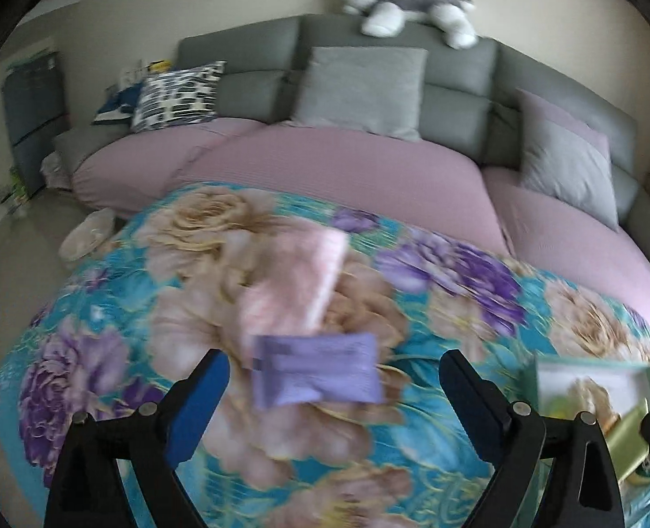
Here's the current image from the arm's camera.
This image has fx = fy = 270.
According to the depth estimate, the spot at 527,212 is 19.1 inches from the camera.
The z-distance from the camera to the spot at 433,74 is 28.3 inches.
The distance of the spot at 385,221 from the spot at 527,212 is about 15.1 inches.
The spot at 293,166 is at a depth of 20.7 inches.
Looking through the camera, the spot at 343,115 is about 27.8 inches away.
